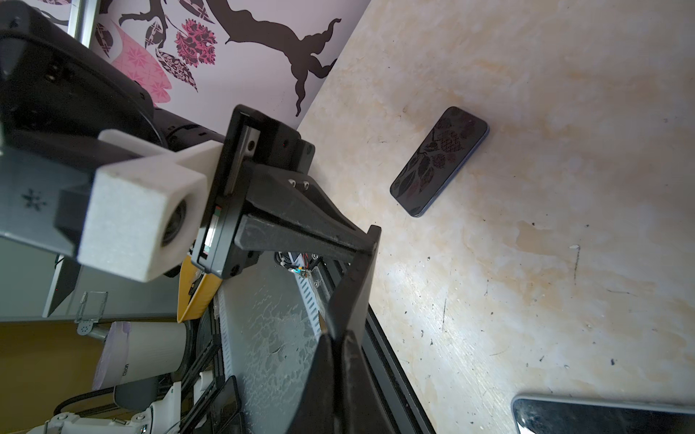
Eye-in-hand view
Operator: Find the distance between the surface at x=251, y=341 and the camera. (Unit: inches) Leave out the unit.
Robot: 23.2
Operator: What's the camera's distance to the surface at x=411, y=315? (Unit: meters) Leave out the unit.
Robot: 0.328
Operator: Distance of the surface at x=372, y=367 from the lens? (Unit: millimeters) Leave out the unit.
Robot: 353
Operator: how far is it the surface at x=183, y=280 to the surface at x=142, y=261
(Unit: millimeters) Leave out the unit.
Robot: 1042
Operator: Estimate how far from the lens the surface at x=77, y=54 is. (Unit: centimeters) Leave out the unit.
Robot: 11.8
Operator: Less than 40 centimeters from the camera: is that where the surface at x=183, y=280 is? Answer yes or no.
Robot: no
